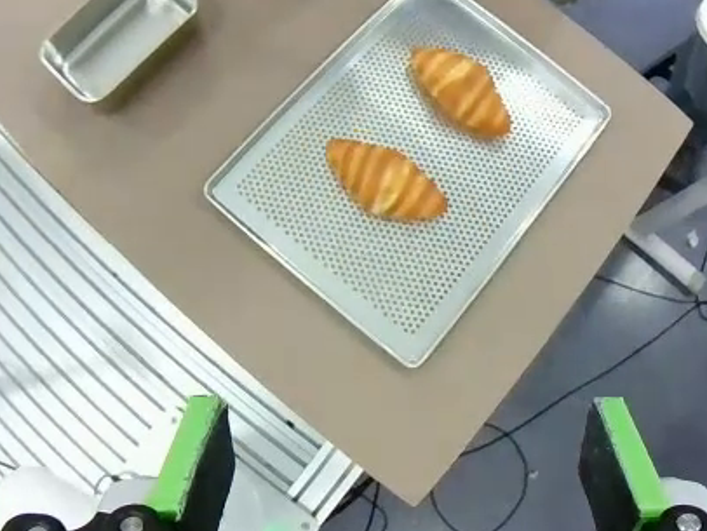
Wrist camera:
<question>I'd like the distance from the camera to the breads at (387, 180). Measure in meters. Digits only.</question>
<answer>0.66</answer>
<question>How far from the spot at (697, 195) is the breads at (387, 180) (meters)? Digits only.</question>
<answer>0.94</answer>
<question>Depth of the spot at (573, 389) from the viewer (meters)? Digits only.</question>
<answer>1.56</answer>
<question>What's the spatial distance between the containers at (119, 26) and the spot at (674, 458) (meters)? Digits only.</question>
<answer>1.66</answer>
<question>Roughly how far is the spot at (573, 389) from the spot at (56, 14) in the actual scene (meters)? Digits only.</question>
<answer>1.44</answer>
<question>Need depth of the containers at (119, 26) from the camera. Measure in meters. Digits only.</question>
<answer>0.73</answer>
